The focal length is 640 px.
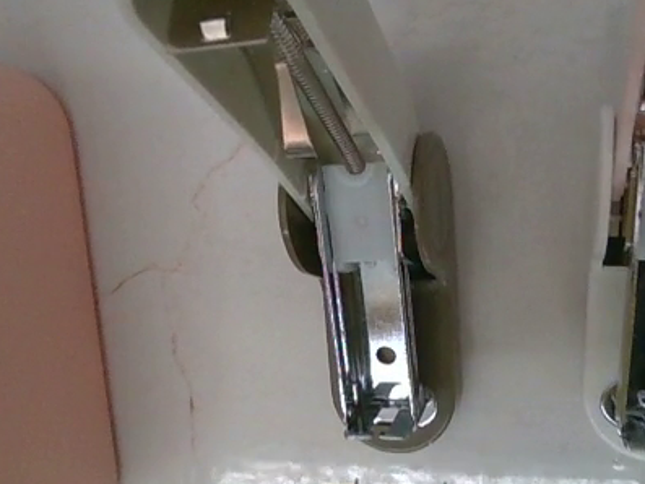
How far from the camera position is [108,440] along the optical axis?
16.6 cm

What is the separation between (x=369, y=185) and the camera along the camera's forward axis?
0.354ft

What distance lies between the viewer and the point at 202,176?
0.150 metres

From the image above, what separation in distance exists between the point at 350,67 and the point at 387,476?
9.9 cm

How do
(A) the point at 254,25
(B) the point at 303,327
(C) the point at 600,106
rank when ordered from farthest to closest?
(B) the point at 303,327 → (C) the point at 600,106 → (A) the point at 254,25

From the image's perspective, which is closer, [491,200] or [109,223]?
[491,200]

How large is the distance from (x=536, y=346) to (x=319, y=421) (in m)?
0.053

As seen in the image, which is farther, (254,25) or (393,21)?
(393,21)

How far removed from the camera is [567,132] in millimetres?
119

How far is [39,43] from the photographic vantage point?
0.161m

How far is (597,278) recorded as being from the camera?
4.40 inches

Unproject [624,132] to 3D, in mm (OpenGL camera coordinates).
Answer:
(43, 16, -89)

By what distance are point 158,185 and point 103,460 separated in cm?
7.1

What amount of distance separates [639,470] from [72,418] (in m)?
0.126

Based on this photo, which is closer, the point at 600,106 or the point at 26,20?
the point at 600,106

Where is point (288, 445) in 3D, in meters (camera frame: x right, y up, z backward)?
(-0.008, -0.049, -0.151)

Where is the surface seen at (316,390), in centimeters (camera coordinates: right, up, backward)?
(-0.1, -3.4, -14.6)

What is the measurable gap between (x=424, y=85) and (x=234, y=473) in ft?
0.336

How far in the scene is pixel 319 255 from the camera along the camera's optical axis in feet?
0.398

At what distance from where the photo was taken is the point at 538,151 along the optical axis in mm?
122

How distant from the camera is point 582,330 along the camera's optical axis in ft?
0.401

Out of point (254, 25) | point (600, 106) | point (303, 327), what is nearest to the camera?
point (254, 25)
